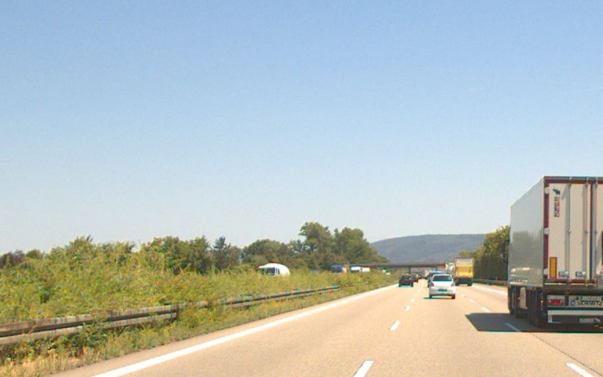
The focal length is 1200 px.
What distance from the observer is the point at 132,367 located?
63.6ft

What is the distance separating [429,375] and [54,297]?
629cm

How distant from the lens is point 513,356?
22336 millimetres

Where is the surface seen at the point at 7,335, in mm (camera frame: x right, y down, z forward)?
(-4273, 2079, 18290)

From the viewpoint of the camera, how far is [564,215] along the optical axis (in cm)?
3087

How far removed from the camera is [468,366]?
1967cm

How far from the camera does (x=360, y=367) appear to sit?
19.3m

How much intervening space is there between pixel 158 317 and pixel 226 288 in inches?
442

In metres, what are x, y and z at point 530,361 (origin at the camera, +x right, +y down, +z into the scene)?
(4.05, 2.92, 20.91)

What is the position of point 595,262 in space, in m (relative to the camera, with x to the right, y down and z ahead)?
(7.65, 1.81, 30.68)

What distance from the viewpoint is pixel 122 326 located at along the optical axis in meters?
24.6

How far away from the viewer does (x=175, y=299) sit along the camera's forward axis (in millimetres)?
28883

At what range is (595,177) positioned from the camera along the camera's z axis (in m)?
30.6

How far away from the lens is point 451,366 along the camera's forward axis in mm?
19602

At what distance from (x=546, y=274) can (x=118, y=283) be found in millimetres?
11918
